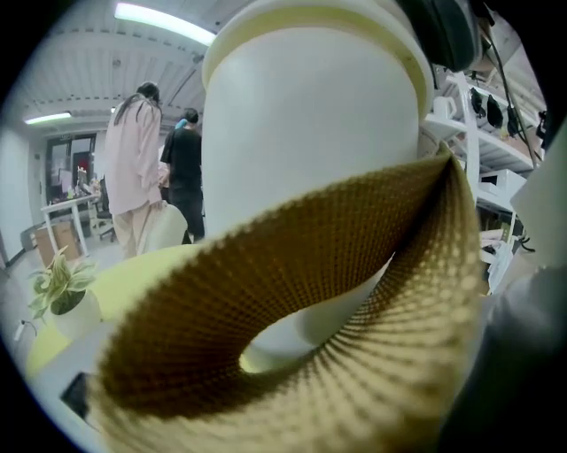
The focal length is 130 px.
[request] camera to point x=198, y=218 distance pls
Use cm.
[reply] Around 124.3 cm.
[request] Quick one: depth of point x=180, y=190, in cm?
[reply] Around 103.9 cm.
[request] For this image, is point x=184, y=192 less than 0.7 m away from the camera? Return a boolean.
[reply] False
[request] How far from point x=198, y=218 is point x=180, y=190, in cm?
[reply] Around 33.3 cm.
